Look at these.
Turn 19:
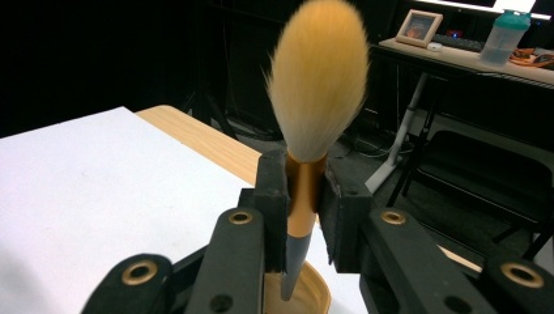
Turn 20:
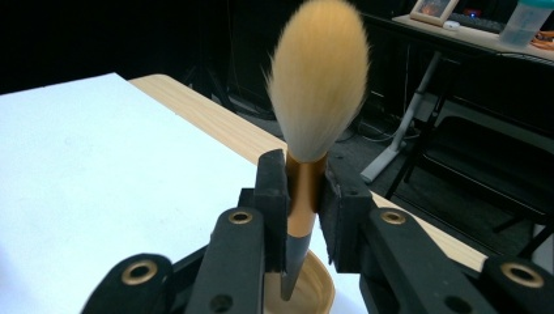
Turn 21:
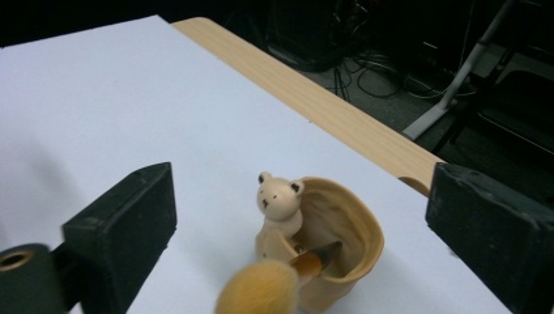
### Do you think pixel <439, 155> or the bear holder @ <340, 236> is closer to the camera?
the bear holder @ <340, 236>

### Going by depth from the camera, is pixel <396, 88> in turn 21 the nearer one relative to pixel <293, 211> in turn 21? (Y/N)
N

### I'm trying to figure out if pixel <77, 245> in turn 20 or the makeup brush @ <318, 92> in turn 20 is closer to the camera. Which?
the makeup brush @ <318, 92> in turn 20

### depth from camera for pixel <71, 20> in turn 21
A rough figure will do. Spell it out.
forty-one inches

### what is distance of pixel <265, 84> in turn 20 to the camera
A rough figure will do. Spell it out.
sixty-five inches

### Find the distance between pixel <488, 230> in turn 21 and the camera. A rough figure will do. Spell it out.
three inches

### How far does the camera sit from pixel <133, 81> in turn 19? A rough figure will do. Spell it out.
fifty-four inches

